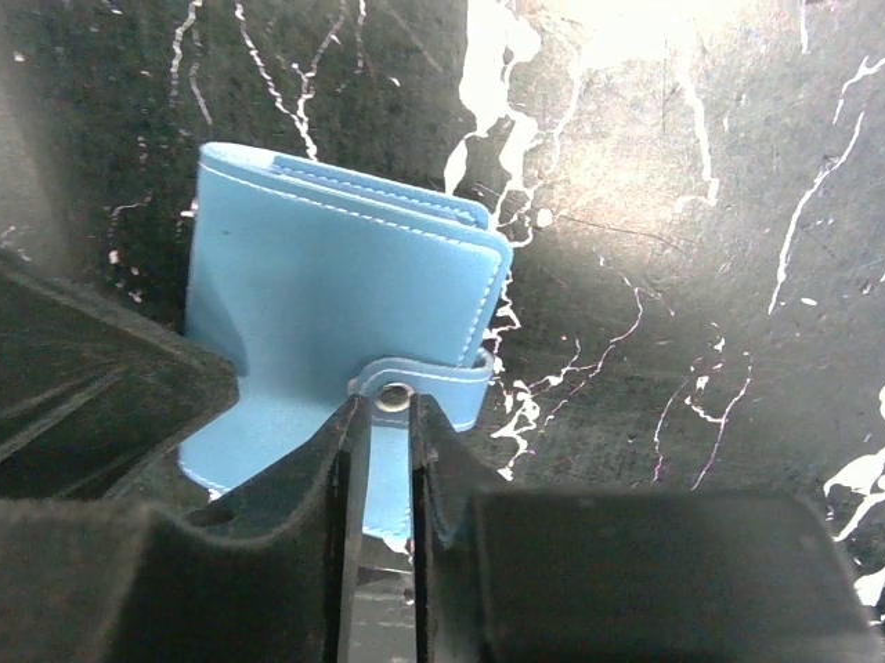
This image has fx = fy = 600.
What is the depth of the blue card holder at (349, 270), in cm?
16.0
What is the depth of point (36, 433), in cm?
11.2
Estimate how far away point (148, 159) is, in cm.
15.5
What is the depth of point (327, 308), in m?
0.153
